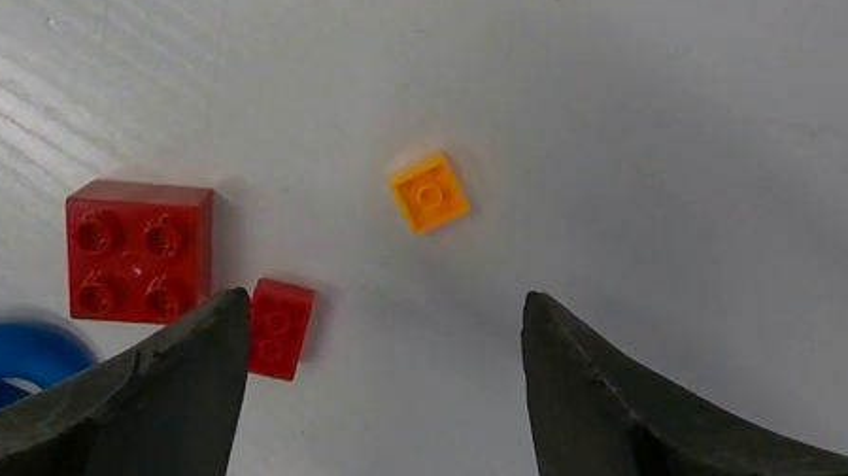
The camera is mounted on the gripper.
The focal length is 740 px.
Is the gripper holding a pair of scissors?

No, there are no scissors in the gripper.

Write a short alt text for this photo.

Toy bricks and part of a blue object lie on a pale grey surface, with two dark gripper fingers reaching in from below.

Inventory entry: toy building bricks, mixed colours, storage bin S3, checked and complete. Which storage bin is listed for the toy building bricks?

Bin S3

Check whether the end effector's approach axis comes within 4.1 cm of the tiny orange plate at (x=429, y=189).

yes

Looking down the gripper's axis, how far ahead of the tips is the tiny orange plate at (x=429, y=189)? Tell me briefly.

Around 4.7 cm forward.

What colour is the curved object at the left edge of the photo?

The curved object at the left edge is blue.

